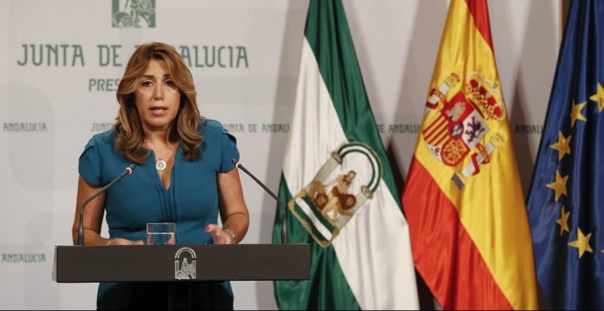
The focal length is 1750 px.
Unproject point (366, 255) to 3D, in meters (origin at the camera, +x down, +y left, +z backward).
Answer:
(0.59, -0.38, -10.37)

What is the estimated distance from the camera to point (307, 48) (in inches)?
411

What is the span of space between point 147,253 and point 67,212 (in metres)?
6.12

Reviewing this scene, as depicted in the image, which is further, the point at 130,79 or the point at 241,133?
the point at 241,133

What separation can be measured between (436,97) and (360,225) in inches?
34.7

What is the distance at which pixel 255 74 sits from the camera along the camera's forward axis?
35.7 ft

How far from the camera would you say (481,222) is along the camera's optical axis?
10.2 metres

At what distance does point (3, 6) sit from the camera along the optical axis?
1071 centimetres

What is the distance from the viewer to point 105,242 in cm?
525

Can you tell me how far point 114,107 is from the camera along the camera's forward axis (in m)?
10.7

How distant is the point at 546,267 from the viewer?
10.3 m

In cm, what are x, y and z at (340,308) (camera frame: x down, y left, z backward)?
(90, -23, -1026)

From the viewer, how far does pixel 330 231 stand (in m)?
10.4

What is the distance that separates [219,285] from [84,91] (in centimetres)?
524

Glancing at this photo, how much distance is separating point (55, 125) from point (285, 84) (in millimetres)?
1441

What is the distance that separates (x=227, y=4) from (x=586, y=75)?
2296 millimetres

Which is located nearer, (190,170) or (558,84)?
(190,170)

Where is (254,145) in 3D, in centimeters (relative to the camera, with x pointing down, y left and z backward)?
(-6, 29, -1093)

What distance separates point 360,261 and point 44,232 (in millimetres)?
1928

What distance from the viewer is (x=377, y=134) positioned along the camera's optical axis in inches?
408
